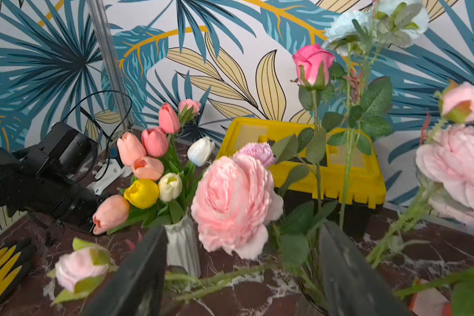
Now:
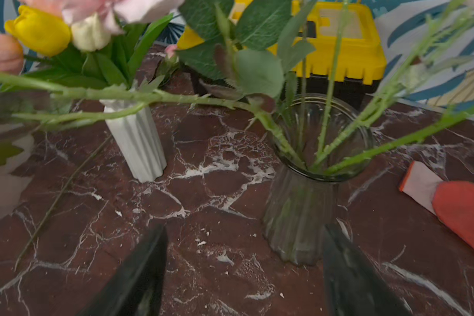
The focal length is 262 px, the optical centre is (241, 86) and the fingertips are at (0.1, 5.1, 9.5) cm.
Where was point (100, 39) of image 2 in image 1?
[176, 193]
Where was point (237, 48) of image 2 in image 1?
[281, 234]
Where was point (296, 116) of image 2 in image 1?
[316, 255]
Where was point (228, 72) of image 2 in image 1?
[276, 247]
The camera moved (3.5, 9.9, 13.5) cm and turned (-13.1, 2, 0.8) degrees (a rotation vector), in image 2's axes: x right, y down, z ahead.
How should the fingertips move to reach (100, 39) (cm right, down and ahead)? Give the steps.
Same point in image 1: (176, 193)
Lens distortion: small, but non-square pixels can throw off triangulation
Depth ~ 26.0 cm
Right of the camera ~ -14.0 cm
Down from the camera ~ -4.3 cm
From the fingertips = (right, down, depth) - fingertips = (-14.0, -4.3, 26.0) - (0.1, 5.1, 9.5) = (-14.1, -9.4, 16.5) cm
If I closed now, would that point be between the fingertips? no
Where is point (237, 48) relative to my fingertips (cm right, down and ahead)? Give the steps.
Same point in image 1: (281, 234)
Lens distortion: small, but non-square pixels can throw off triangulation
Depth ~ 16.0 cm
Right of the camera ~ -0.3 cm
Down from the camera ~ -2.1 cm
From the fingertips = (right, down, depth) - fingertips = (-0.3, -2.1, 16.0) - (0.1, 5.1, 9.5) = (-0.4, -7.2, 6.5) cm
If I closed now, would that point be between the fingertips? no
